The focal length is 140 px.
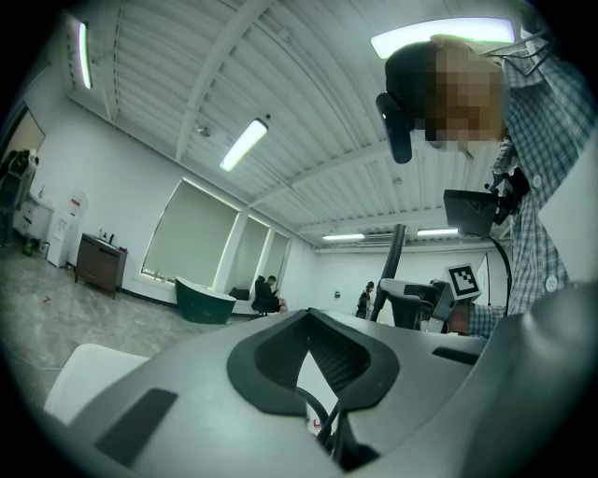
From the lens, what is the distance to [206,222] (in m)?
2.923

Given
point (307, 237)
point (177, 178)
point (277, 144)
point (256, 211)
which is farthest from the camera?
point (307, 237)

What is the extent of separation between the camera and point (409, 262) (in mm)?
3509

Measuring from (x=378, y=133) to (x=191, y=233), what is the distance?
12.782ft

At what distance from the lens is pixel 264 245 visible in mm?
4026

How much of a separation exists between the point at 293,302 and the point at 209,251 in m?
2.982

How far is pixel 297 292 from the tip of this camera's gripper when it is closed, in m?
4.780

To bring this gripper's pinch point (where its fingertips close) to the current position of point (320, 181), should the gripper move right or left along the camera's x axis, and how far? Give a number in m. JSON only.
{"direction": "right", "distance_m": 0.319}

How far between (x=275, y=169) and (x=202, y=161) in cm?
167.6

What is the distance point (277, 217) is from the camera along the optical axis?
13.189 ft

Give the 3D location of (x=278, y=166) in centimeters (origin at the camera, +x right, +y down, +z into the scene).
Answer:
(-45.1, -130.1, 237.9)

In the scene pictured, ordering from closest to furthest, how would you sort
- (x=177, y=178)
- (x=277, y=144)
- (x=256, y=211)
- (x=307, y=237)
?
(x=277, y=144), (x=177, y=178), (x=256, y=211), (x=307, y=237)

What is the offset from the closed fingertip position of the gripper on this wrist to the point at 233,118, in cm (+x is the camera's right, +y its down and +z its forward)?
(-101.1, -176.3, 140.6)

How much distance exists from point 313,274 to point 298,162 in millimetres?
3991

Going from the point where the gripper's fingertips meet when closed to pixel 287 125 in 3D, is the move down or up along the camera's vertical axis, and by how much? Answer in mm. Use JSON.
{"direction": "up", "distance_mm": 1581}

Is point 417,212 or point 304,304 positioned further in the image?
point 304,304

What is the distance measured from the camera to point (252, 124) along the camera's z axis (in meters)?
1.306

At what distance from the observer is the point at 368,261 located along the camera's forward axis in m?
4.248

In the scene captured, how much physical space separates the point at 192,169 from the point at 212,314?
9.821ft

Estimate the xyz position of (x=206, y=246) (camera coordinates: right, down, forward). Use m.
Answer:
(-2.277, 0.189, 2.898)

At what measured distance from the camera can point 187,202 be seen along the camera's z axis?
2595mm

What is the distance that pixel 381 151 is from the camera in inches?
58.01

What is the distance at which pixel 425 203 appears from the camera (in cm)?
235.8

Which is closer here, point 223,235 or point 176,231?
point 176,231

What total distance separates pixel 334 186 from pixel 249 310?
3.643 m

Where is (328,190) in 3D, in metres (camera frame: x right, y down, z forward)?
(0.504, -0.963, 2.767)

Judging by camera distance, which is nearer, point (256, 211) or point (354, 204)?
point (354, 204)
